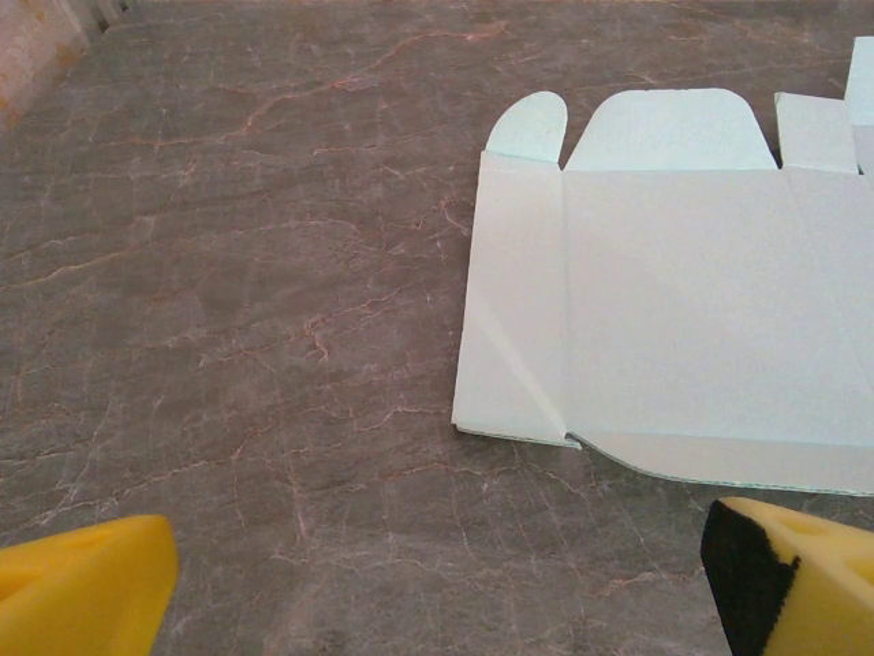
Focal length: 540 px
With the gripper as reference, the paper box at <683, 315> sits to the right.
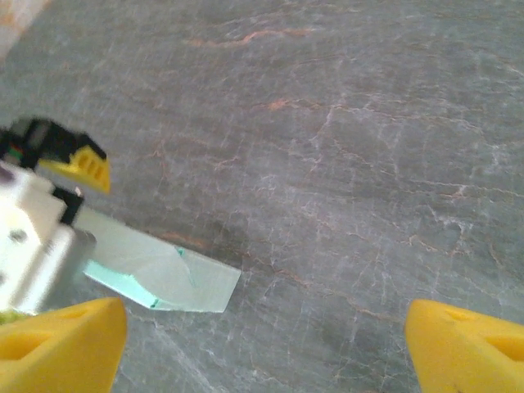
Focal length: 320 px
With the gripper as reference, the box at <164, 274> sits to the left.
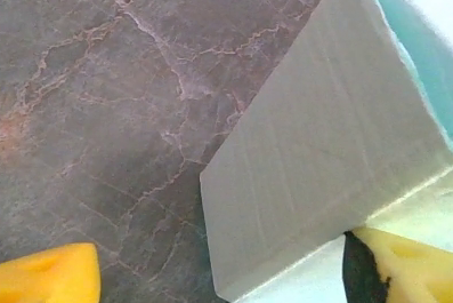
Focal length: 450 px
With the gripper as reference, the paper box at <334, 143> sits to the right.
